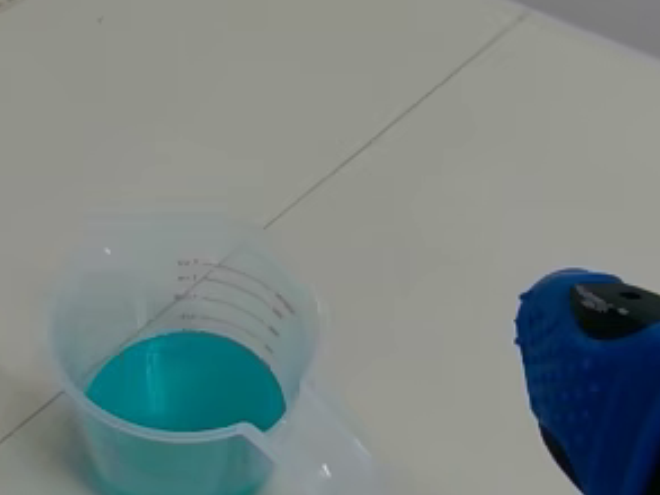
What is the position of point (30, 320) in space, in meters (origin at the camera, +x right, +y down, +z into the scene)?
(-0.141, 0.034, 0.402)

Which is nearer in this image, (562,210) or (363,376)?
(363,376)

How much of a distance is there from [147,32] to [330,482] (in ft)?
1.215

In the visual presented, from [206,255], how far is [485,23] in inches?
13.82

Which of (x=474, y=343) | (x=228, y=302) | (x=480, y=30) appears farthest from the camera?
(x=480, y=30)

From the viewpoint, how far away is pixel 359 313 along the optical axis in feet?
1.413

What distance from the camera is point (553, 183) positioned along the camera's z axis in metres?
0.512

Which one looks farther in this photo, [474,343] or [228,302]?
[474,343]

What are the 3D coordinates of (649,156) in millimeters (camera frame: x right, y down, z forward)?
(186, -53, 538)

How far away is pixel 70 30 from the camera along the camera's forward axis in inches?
21.83

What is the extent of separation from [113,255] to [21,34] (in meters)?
0.281

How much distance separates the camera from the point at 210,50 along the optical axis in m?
0.559

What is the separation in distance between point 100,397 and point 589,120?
0.354 meters

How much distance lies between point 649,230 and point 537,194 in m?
0.062

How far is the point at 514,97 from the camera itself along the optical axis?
562mm

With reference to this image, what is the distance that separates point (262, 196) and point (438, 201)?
0.096 m

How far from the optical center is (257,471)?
31.9 cm

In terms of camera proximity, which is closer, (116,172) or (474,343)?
(474,343)

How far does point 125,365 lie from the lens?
1.133 ft

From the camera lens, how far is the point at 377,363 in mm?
411

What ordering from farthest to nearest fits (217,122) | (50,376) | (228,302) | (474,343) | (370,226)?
(217,122) > (370,226) > (474,343) > (50,376) > (228,302)

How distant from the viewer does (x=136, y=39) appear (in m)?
0.557

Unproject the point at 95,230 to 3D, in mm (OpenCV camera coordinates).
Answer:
(-121, -9, 446)
